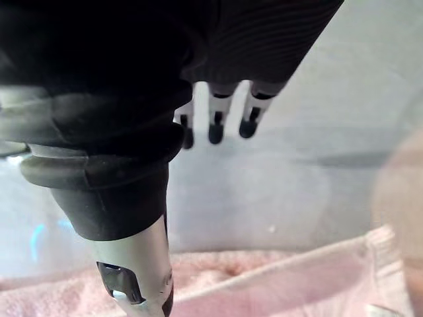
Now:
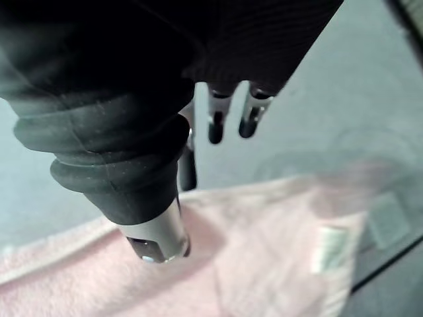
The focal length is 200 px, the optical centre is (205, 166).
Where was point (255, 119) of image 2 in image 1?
on the gripper
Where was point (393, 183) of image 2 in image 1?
out of view
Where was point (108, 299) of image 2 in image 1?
hidden
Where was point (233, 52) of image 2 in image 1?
on the gripper
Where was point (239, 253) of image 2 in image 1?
[303, 198]
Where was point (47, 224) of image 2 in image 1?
hidden
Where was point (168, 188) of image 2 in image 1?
on the gripper
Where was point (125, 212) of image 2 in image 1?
on the gripper
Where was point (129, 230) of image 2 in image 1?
on the gripper
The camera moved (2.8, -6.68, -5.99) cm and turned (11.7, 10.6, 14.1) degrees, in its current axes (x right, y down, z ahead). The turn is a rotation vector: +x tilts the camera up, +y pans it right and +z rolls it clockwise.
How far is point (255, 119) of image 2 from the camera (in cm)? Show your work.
In image 1: it moves with the camera, so can't triangulate
Estimated depth ≈ 16.5 cm
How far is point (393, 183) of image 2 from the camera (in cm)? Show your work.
In image 1: out of view, so can't triangulate
Estimated depth ≈ 34.9 cm
